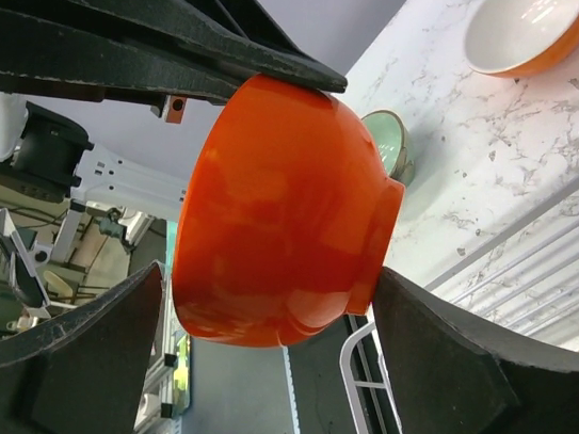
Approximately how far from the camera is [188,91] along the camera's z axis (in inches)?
5.73

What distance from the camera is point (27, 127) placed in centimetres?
45.2

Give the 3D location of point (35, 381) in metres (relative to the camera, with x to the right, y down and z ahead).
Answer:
(-0.043, 0.028, 0.067)

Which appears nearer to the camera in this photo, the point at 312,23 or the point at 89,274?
the point at 312,23

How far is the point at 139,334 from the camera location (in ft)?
0.399

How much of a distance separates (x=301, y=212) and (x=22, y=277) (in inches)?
27.59

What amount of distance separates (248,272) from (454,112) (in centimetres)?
44.6

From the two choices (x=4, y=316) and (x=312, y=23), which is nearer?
(x=312, y=23)

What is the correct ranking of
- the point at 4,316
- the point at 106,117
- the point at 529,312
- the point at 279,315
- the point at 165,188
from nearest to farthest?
the point at 279,315, the point at 529,312, the point at 165,188, the point at 106,117, the point at 4,316

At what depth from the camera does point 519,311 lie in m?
0.362

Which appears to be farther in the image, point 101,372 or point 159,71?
point 159,71

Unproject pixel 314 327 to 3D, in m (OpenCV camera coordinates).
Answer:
(0.008, 0.038, 0.144)

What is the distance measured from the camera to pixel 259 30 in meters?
0.171

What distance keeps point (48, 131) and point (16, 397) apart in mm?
483

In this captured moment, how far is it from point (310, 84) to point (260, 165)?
38mm

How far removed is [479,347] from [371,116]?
1.551ft

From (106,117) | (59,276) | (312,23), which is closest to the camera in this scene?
(312,23)

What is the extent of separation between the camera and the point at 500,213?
406 millimetres

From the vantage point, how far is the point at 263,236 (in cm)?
12.3

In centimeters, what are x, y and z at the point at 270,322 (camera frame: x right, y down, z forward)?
(-0.6, 3.4, 13.5)

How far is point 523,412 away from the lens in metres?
0.062

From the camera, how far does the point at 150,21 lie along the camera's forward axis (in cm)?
13.4

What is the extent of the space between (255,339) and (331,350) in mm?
410
